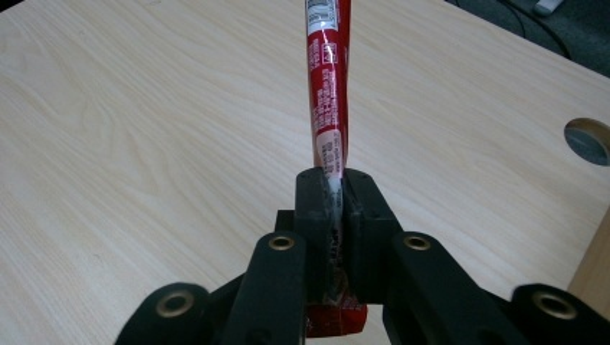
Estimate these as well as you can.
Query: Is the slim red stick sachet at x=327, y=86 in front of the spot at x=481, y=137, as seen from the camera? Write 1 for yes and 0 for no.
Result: 1
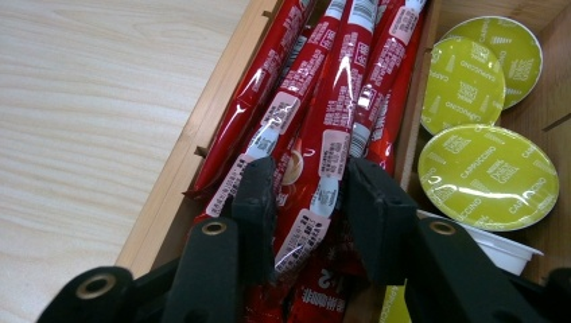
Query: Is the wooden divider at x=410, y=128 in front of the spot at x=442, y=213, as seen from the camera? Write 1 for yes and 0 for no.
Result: 1
